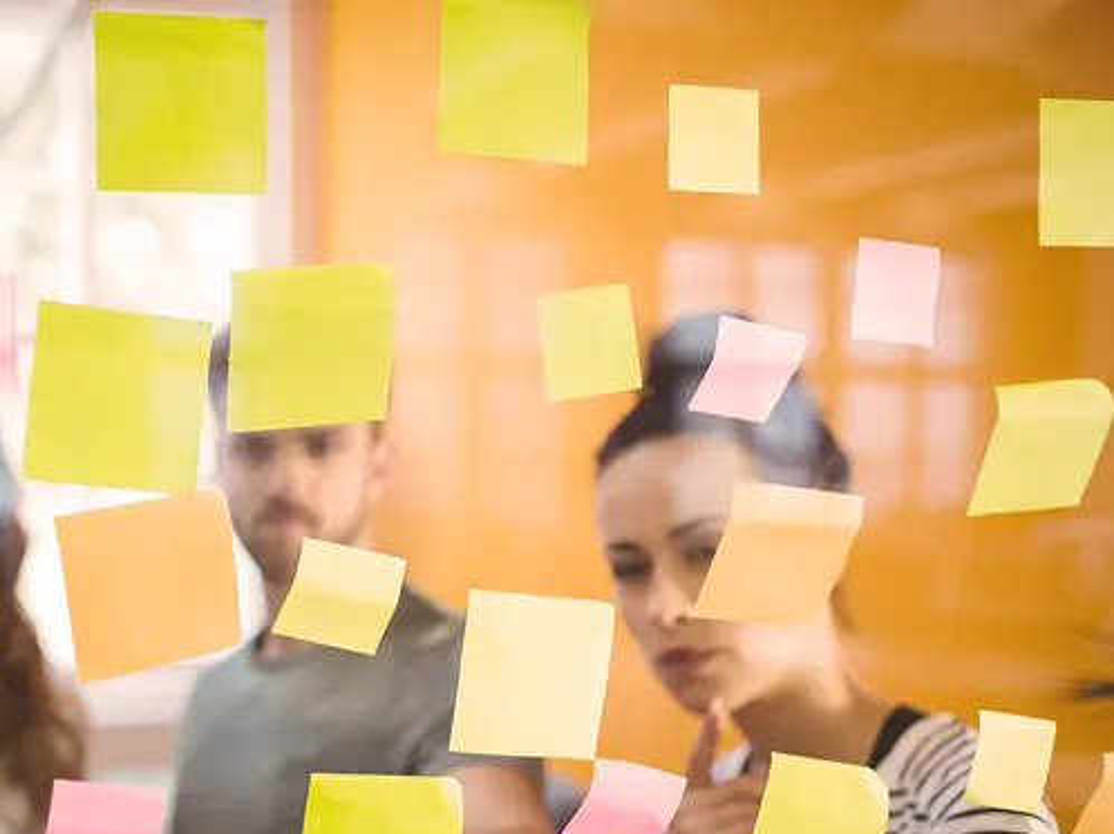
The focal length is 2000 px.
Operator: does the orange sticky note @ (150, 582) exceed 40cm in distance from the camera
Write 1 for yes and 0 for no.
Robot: 1
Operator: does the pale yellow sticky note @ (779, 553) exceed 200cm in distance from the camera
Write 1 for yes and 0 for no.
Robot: 0
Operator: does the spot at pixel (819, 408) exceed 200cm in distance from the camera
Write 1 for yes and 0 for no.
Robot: 0
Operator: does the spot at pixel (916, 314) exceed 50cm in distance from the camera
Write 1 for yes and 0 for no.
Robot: 1
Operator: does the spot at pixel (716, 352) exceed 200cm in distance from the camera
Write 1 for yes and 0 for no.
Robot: 0
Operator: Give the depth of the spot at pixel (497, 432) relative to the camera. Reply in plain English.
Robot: The spot at pixel (497, 432) appears at a camera distance of 87.7cm.
